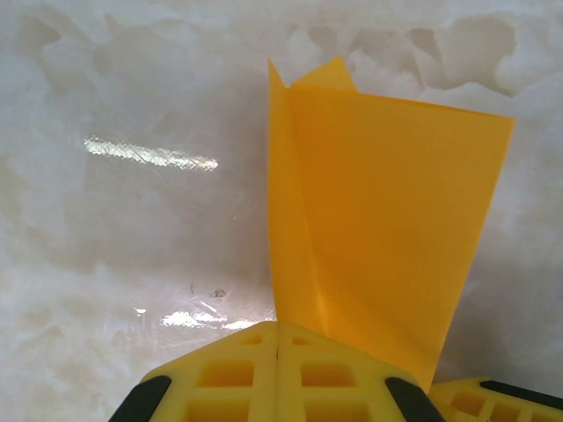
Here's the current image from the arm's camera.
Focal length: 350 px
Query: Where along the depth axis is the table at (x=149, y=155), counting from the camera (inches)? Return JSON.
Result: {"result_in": 4.9}
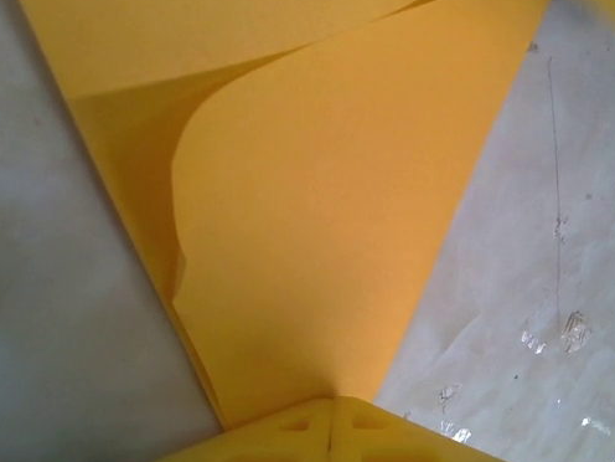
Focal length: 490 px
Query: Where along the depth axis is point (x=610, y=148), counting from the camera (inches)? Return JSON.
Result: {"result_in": 5.4}
